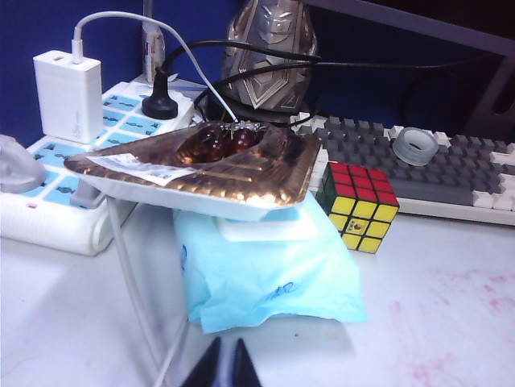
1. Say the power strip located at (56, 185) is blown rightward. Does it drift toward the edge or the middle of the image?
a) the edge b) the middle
b
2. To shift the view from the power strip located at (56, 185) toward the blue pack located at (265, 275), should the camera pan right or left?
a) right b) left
a
